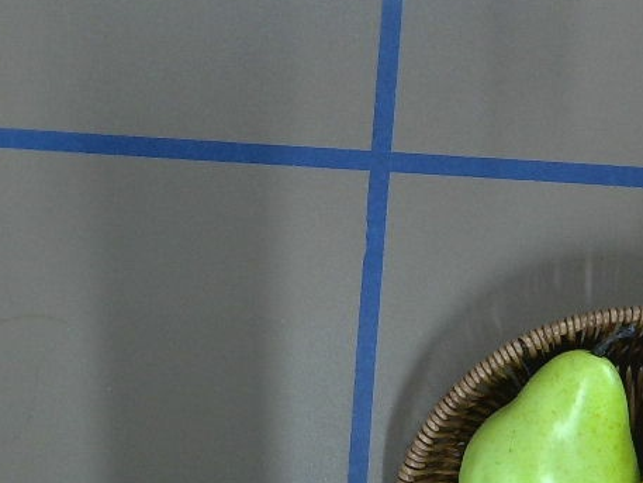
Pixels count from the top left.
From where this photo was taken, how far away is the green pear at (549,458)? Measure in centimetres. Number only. 26.4
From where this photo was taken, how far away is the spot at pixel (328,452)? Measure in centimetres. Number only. 33.9
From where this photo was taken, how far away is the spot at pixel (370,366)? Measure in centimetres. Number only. 33.3
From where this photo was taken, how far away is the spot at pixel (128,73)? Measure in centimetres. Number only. 32.3
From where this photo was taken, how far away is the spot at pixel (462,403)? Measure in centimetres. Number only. 29.2
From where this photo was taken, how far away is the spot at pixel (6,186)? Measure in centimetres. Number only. 33.3
